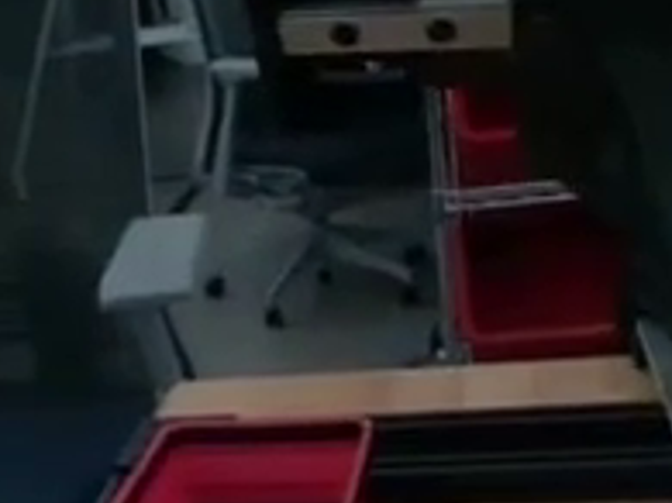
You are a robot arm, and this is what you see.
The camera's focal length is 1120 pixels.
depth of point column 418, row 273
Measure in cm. 324.5
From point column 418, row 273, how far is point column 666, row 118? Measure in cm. 305.7
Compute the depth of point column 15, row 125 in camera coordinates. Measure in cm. 144.6
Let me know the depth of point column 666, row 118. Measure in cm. 19.5
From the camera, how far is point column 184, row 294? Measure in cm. 109.0
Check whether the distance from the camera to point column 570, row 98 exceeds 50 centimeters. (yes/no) No.
